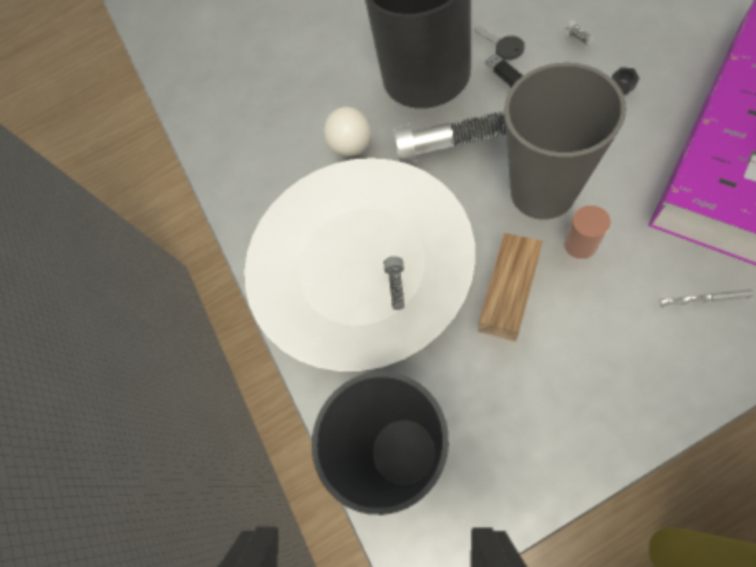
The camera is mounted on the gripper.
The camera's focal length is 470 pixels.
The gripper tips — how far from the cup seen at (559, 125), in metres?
0.321 metres.

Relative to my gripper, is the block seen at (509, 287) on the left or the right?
Right.

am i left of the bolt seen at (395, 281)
Yes.

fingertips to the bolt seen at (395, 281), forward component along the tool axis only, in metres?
0.210 metres.

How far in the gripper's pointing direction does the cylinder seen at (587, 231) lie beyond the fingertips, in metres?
0.181 metres.

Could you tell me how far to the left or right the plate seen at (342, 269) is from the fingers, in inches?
1.1 inches to the left.

